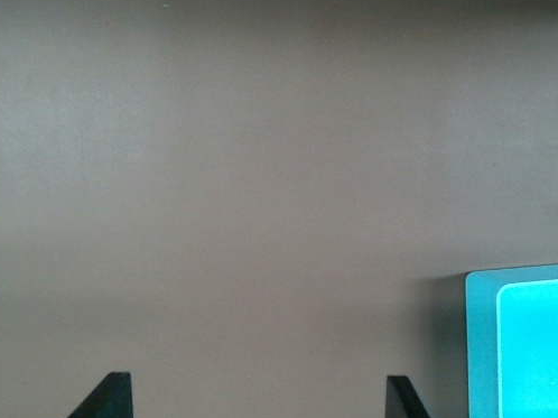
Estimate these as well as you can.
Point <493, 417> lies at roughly 45.8 centimeters from the camera.
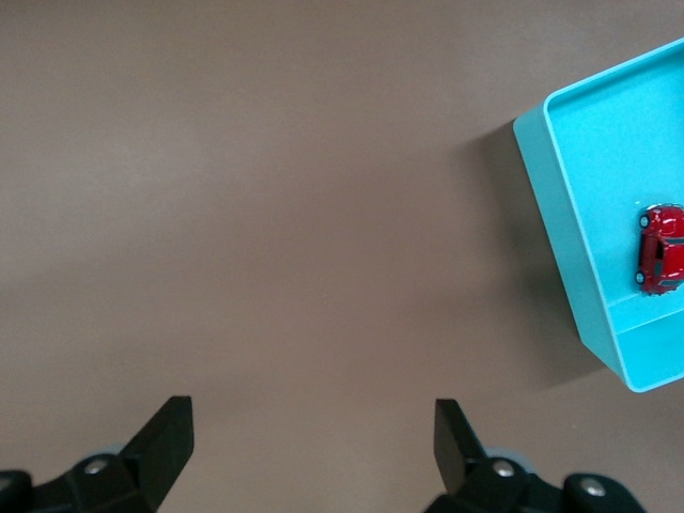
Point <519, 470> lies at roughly 10.4 centimeters from the camera.
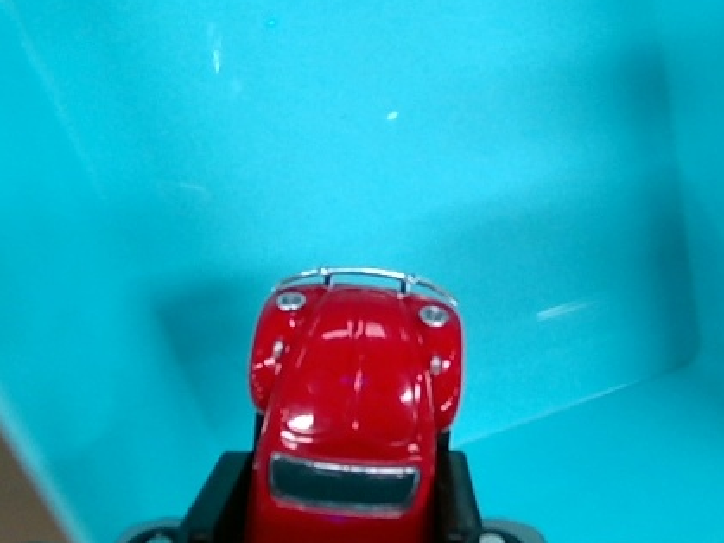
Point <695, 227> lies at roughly 27.6 centimeters from the camera.
